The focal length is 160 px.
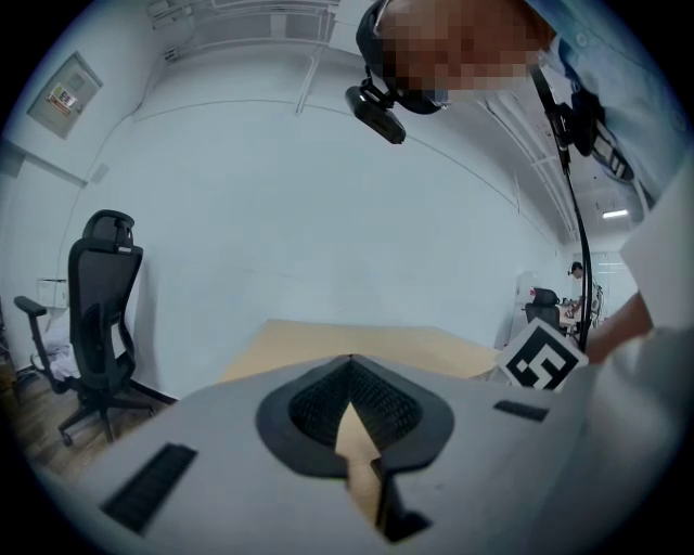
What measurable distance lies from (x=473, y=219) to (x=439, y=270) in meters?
0.56

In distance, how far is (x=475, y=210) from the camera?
104.9 cm

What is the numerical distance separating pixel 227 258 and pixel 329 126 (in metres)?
0.93

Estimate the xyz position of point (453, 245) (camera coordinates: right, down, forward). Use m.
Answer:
(0.734, -0.214, 0.997)

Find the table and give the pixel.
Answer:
(358, 336)

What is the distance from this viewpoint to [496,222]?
112.7 cm

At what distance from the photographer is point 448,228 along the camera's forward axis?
0.98m

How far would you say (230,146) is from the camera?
0.63 metres

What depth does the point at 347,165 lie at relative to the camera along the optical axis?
31.39 inches

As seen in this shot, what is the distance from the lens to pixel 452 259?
99.9 cm

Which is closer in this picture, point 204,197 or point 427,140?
point 204,197

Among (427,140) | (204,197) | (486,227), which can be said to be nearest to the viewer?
(204,197)

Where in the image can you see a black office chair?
[98,314]

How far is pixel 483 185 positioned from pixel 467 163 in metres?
0.24

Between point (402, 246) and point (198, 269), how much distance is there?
1.09 m

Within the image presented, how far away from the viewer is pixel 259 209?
2.320 feet

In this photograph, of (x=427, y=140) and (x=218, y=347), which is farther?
(x=427, y=140)

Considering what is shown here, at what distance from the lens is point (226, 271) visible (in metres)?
0.68

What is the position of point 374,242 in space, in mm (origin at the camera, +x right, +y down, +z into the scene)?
(149, -184, 855)
